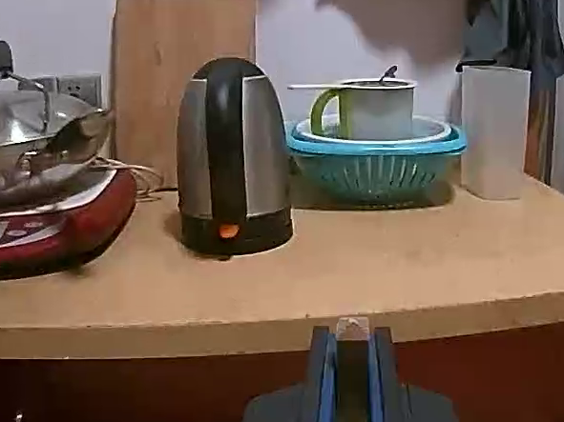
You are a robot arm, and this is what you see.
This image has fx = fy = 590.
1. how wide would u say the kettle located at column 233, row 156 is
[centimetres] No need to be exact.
13
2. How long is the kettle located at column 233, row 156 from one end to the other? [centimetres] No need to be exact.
24
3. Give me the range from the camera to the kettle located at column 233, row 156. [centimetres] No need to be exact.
67
